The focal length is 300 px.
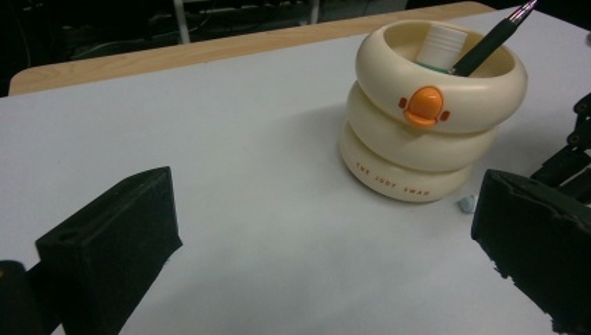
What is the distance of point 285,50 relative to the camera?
0.38m

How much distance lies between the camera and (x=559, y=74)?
38.4cm

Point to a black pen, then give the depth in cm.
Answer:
(488, 45), 18.5 cm

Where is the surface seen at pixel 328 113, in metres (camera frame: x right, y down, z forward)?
(0.032, -0.052, 0.293)

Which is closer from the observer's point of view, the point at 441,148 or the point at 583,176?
the point at 441,148

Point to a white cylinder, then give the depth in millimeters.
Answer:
[439,43], 206 millimeters

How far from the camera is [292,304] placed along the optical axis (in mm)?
170

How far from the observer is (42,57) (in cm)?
113.9

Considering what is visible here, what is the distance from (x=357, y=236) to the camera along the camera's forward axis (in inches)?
7.97

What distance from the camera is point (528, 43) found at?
44.5 centimetres

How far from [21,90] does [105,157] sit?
18.2cm

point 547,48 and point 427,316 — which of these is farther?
point 547,48

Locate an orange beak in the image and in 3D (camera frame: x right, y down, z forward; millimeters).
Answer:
(424,106), at (67, -32, 158)

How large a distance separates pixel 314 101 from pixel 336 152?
0.07 metres

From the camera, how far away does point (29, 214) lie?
0.652ft

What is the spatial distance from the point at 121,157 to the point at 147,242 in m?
0.19

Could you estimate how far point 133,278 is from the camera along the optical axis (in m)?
0.07

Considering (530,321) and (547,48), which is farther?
(547,48)

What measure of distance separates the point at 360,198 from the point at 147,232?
172 mm

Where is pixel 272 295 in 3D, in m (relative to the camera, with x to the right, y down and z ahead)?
(-0.013, 0.073, 0.173)
